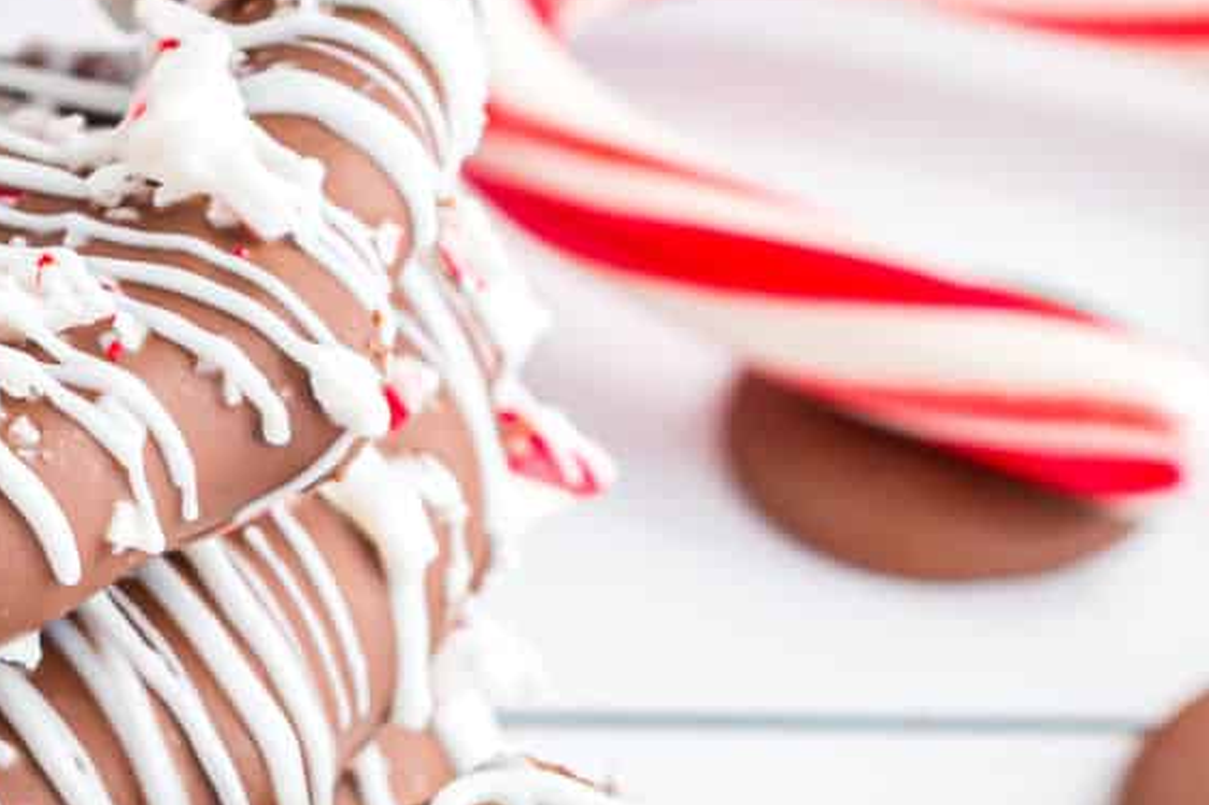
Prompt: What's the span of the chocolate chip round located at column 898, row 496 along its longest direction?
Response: 21 mm.

